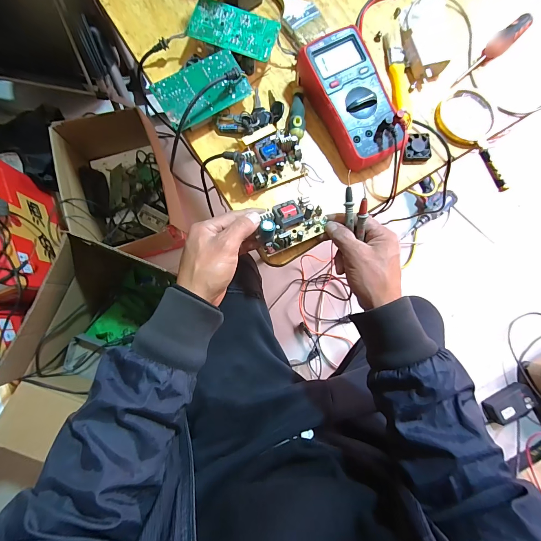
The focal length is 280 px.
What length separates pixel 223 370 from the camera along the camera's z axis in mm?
402

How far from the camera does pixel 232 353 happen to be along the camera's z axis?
0.406 m

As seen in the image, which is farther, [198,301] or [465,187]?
[465,187]

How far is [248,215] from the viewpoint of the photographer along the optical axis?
33.9cm

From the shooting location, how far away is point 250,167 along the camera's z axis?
1.226 ft

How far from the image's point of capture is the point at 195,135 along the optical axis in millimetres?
412

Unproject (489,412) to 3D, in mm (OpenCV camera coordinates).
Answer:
(692, 451, 892)

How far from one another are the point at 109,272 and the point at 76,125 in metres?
0.462

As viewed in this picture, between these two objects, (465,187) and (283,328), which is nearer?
(283,328)

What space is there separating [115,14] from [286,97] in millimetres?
291

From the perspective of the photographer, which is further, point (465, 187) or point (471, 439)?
point (465, 187)

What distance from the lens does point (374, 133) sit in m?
0.384

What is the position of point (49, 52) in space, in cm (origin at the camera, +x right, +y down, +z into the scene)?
(-75.7, -74.9, 96.7)

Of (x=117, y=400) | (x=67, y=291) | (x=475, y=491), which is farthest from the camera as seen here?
(x=67, y=291)

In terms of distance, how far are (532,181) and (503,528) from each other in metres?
1.377

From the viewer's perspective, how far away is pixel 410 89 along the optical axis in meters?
0.437

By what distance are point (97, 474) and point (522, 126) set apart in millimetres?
1610

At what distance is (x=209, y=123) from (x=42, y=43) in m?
1.011

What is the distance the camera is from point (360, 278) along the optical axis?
0.329 metres

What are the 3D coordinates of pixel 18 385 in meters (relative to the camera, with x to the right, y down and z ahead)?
(-0.522, 0.238, 0.582)

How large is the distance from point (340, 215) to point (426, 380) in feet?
0.702

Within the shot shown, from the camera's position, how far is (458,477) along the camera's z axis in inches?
11.02

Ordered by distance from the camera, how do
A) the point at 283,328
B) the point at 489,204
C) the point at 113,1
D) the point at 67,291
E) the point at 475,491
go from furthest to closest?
the point at 489,204 > the point at 283,328 > the point at 67,291 > the point at 113,1 > the point at 475,491
